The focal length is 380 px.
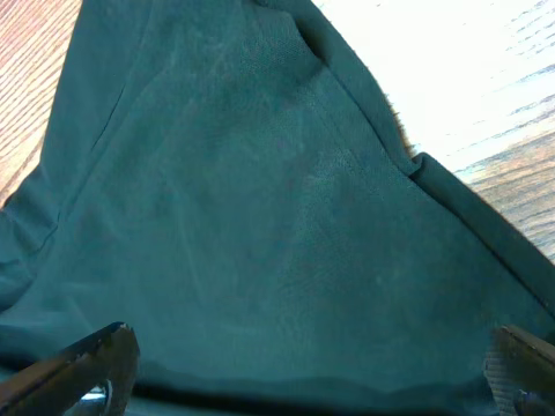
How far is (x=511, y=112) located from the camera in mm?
161

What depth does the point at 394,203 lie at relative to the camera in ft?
0.623

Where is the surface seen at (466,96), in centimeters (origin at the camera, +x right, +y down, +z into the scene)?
(8.9, -5.2, 16.8)

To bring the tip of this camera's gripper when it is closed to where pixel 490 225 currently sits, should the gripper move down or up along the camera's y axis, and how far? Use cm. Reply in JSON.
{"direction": "up", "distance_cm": 2.6}

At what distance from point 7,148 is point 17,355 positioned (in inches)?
7.71

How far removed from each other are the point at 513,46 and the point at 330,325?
0.172m

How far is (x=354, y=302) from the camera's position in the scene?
21.2 centimetres

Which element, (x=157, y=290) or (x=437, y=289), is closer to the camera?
(x=437, y=289)

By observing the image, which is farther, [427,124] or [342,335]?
[342,335]

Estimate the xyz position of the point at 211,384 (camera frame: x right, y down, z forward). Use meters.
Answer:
(-0.047, 0.127, 0.274)

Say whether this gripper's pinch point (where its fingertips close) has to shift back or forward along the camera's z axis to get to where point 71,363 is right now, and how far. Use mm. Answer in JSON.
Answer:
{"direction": "back", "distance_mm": 20}

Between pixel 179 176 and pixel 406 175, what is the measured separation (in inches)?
5.56

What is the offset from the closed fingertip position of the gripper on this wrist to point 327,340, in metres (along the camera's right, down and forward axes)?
(0.022, 0.045, 0.130)

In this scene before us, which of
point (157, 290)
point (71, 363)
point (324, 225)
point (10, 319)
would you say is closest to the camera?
point (71, 363)

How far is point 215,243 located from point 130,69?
0.123 m

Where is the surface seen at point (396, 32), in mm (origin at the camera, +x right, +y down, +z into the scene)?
(57, -85, 176)

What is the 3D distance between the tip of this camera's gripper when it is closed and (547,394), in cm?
5.2

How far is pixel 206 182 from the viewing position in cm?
23.9

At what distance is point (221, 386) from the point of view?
0.889 ft

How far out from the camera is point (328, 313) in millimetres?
221

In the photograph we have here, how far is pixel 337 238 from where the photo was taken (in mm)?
209

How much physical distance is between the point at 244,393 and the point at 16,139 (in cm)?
26.3

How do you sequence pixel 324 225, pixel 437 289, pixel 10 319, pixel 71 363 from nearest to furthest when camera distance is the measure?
pixel 71 363
pixel 437 289
pixel 324 225
pixel 10 319

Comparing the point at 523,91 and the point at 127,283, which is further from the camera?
the point at 127,283

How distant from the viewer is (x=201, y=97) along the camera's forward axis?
0.228m

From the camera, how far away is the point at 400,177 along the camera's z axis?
18.4cm

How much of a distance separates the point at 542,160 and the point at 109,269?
0.943 ft
